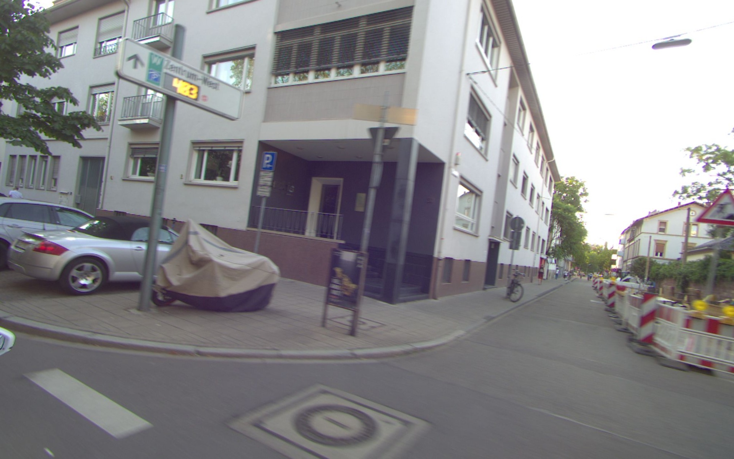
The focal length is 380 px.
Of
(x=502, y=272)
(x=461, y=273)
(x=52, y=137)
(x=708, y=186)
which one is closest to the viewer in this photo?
(x=52, y=137)

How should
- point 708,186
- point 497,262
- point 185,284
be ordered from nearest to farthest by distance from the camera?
point 185,284 < point 497,262 < point 708,186

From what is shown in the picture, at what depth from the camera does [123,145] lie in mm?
15953

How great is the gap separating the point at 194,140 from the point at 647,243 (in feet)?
218

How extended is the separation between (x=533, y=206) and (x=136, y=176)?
25.9 meters

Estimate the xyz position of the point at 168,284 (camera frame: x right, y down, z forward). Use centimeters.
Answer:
(-311, 66, 588)

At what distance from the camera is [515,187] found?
71.0 ft

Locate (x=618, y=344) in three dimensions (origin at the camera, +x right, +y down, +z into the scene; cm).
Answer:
(578, 234, 873)

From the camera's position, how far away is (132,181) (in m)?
15.4

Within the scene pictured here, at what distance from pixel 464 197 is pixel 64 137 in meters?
13.9

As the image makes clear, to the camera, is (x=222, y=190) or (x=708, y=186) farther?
(x=708, y=186)

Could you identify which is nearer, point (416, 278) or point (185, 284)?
point (185, 284)

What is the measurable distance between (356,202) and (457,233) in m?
3.64

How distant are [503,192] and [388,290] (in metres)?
12.6

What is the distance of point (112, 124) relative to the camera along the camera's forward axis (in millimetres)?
16597

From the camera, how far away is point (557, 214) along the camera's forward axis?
4225 cm

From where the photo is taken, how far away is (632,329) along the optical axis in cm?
1029

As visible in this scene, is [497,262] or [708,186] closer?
[497,262]

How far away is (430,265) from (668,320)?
5.77 metres

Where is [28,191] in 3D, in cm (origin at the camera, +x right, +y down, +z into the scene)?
(-1851, -253, 2053)

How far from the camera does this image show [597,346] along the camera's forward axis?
826 cm

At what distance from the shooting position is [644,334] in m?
8.14

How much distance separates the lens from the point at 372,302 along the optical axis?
9.40 m
